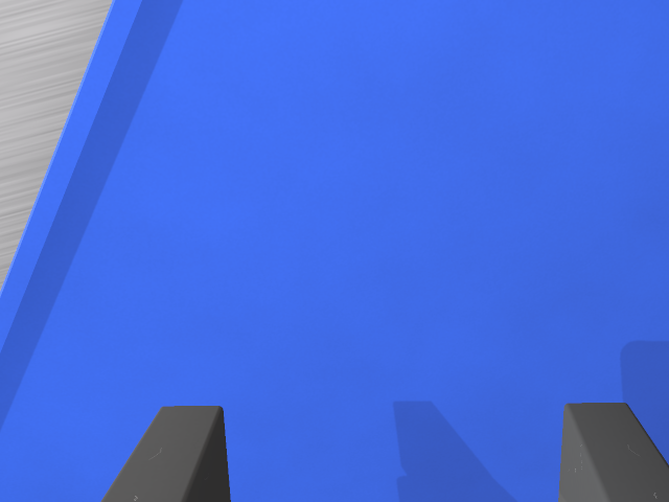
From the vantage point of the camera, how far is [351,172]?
20.5 centimetres

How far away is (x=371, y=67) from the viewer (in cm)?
19.1

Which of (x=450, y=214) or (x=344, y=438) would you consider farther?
(x=344, y=438)

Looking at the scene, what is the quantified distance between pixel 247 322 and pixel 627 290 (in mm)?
110

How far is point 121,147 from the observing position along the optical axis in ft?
0.634

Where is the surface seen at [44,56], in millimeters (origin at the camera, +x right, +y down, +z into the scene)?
(-62, -42, 183)

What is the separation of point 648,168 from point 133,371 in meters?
0.148

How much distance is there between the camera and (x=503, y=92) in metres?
0.199

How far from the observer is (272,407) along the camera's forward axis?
244 millimetres

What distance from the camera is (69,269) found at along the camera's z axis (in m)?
0.209

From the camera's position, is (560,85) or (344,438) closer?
(560,85)

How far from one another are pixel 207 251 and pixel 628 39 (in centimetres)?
11.5

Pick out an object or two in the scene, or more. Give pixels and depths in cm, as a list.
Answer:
- tray [411, 249]: 22.0 cm

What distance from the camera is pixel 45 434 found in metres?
0.237

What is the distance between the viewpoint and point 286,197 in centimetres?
20.6

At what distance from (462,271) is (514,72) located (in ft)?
0.188

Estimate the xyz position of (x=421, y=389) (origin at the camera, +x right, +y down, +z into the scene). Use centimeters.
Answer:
(2.6, 4.1, 24.9)
